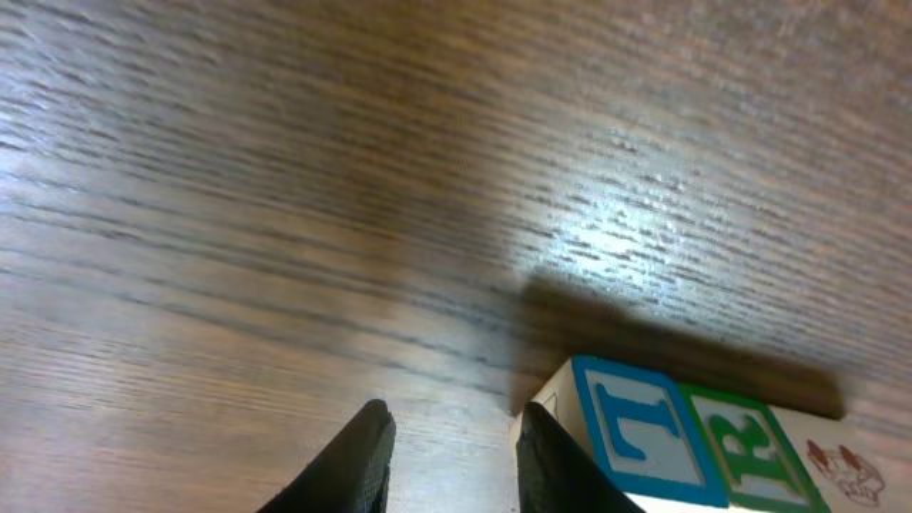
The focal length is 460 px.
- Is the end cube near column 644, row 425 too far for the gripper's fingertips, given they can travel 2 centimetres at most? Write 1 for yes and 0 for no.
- 1
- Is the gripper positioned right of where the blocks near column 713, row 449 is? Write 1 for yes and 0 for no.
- 0
